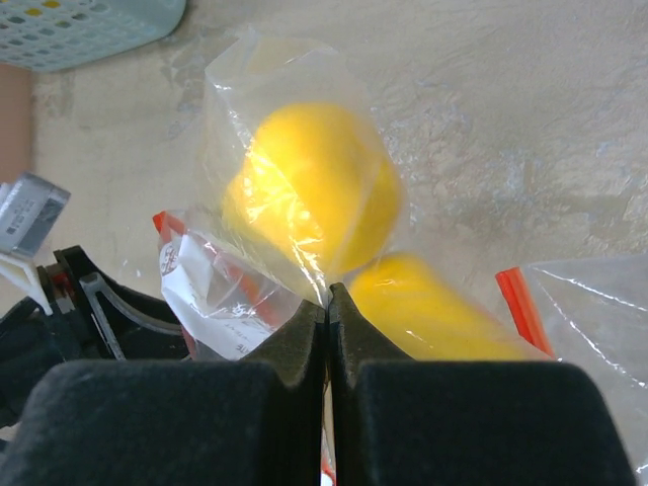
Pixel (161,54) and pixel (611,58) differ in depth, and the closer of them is pixel (611,58).
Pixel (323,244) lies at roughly 14.7 centimetres from the camera.
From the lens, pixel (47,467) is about 2.9 centimetres away.
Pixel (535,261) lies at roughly 26.4 centimetres from the camera.
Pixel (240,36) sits 34.7 centimetres from the camera.
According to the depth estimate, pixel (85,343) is 22.7 centimetres from the camera.
